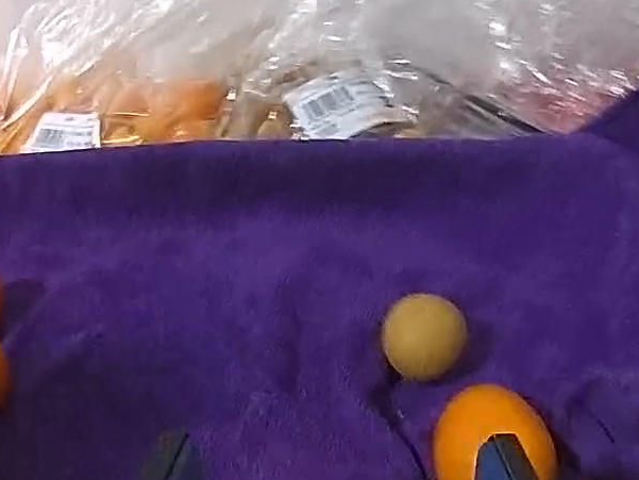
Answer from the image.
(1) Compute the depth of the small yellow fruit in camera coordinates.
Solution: Around 19.8 centimetres.
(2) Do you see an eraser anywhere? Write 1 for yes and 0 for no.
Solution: 0
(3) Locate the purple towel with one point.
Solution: <241, 238>
